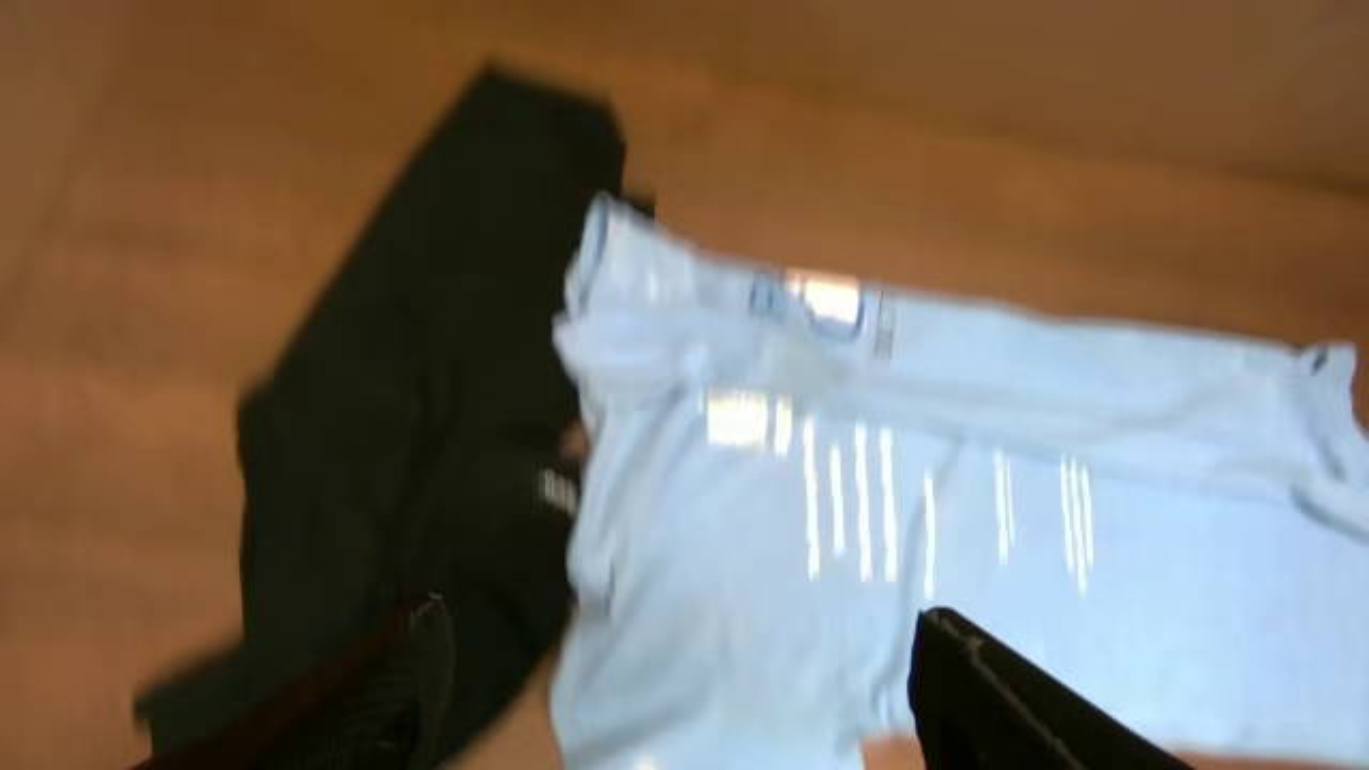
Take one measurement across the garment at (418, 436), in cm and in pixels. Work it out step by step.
Real span ≈ 24.1 cm
Endpoints: (261, 385), (572, 487)
Span in the image = √((572 - 261)² + (487 - 385)²) = 327 px
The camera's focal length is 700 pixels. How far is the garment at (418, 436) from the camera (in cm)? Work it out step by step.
Depth = focal length × real span / span in the image = 700 × 24.1 / 327 = 51.6 cm
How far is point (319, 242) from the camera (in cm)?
55.7
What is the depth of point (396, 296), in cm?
53.7
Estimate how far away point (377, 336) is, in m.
0.524
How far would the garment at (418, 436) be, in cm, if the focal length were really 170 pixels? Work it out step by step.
Depth = focal length × real span / span in the image = 170 × 24.1 / 327 = 12.5 cm
